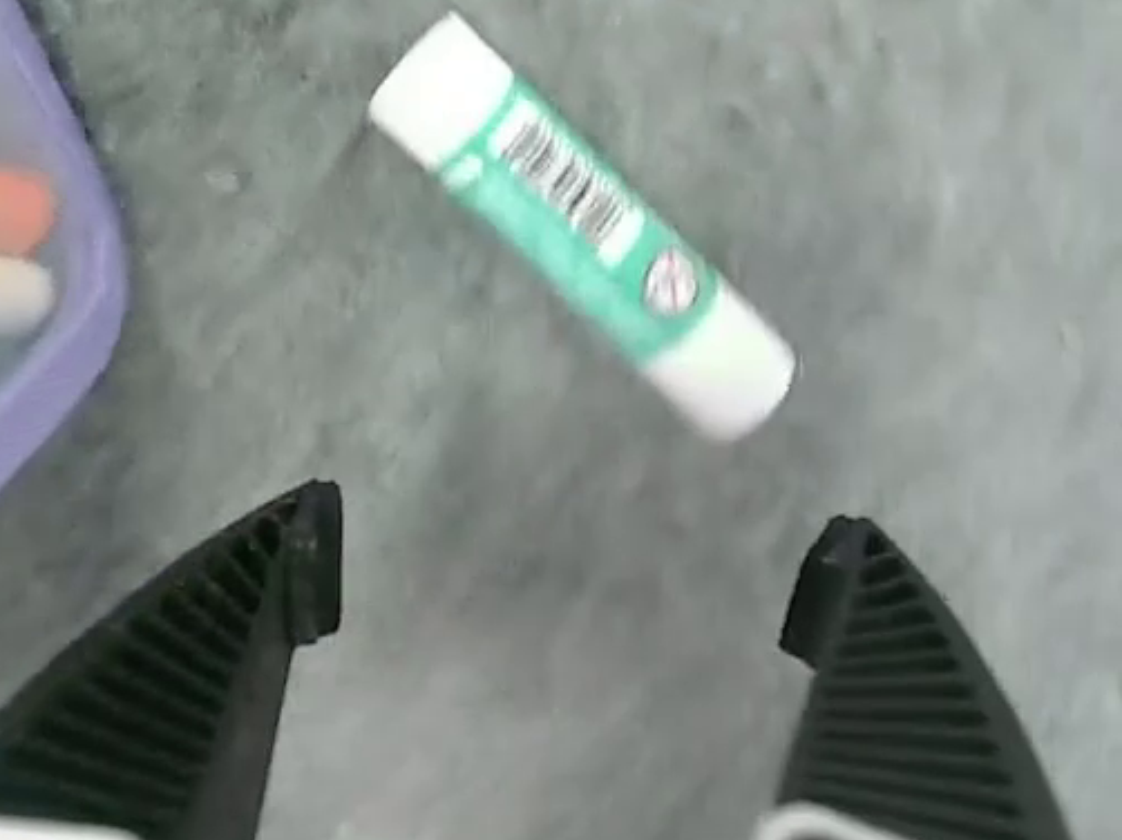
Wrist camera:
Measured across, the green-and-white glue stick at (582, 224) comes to 20 millimeters.
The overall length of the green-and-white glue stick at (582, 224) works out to 84 millimeters.
